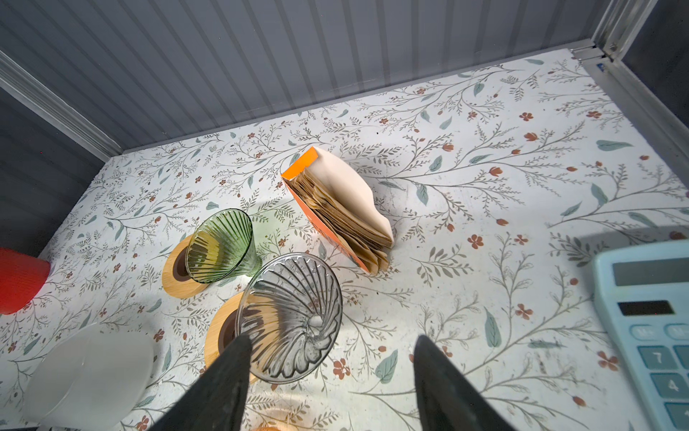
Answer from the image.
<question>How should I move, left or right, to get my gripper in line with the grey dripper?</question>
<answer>Left</answer>
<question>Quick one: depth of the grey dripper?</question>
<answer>Around 28.6 centimetres</answer>
